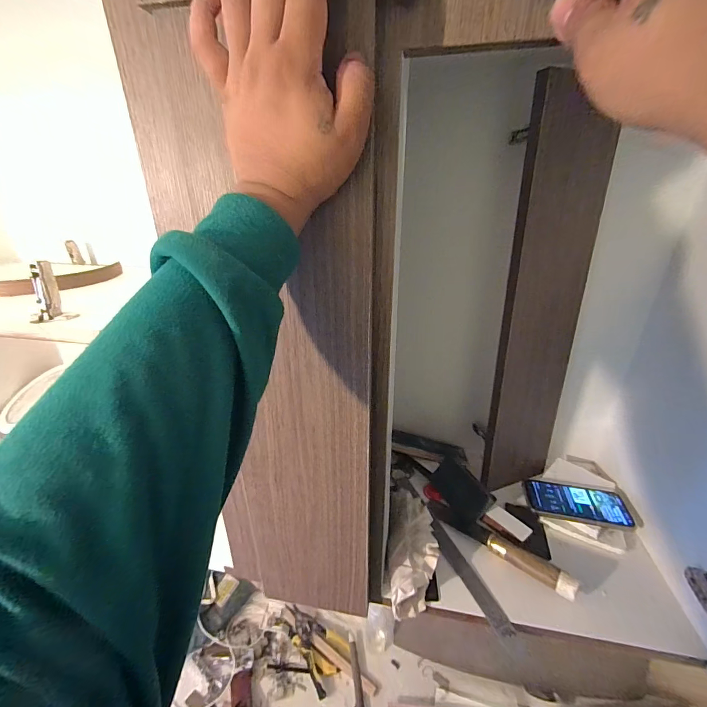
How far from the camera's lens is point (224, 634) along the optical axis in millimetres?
962

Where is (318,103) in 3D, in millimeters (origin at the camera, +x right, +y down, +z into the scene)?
(-21, -151, 209)

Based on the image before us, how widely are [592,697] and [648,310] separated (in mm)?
926

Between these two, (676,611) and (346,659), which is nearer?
(676,611)

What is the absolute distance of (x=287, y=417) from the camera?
37.8cm

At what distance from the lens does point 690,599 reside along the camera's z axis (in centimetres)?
47.2

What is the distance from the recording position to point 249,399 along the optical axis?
22.5 centimetres

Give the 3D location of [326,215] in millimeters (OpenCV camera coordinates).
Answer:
(-22, -113, 282)

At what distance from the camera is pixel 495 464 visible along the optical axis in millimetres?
661

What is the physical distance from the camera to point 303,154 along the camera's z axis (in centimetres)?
22.2

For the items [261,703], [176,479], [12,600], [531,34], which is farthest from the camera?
[261,703]

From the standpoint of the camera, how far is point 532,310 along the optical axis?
1.868 ft

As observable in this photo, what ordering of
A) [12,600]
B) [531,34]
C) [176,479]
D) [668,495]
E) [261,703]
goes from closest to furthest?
1. [12,600]
2. [176,479]
3. [531,34]
4. [668,495]
5. [261,703]

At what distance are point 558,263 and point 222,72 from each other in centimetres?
53.5

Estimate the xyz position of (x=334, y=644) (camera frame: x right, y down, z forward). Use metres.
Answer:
(-0.052, 0.810, 0.961)

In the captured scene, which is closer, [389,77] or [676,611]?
[389,77]

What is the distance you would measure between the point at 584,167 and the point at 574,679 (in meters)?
1.15

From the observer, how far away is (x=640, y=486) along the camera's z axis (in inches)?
23.96

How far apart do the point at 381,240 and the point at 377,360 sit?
0.12 metres

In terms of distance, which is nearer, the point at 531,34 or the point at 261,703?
the point at 531,34

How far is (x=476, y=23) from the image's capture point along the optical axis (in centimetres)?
23.4

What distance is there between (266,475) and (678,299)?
705 mm

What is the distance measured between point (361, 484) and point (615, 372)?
0.60 meters
